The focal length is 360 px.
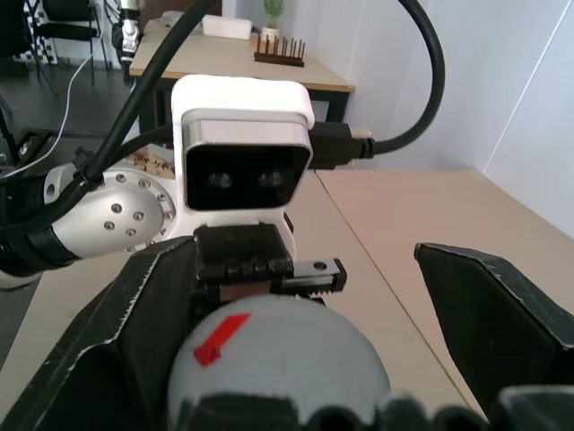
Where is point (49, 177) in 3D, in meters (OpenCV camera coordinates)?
(-0.142, -0.023, 0.215)

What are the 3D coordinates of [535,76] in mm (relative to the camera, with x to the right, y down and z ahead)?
(514, -278, 707)

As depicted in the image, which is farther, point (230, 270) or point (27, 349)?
point (27, 349)

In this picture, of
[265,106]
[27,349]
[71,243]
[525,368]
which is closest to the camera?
[525,368]

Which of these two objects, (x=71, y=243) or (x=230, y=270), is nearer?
(x=230, y=270)

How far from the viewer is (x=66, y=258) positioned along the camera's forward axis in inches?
8.91

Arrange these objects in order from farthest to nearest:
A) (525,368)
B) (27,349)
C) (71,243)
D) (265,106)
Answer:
1. (27,349)
2. (71,243)
3. (265,106)
4. (525,368)

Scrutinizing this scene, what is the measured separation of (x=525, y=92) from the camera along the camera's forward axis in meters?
0.73

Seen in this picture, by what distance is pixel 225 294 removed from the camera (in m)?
0.13

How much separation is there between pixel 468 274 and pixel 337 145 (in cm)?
8.3

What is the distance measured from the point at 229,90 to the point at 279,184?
3.8cm

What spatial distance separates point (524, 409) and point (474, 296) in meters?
0.03

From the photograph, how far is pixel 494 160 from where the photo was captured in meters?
0.80

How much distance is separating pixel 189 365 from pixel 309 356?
0.03 m

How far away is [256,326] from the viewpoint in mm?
83

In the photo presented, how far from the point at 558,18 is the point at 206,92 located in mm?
843

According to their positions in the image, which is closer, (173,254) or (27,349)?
(173,254)

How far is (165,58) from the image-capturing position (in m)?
0.12

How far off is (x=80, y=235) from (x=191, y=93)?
5.71 inches

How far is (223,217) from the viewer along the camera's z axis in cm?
14.8

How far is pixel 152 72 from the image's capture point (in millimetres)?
120

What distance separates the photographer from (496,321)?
69 millimetres

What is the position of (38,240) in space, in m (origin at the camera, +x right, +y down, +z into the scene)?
(-0.147, 0.016, 0.212)
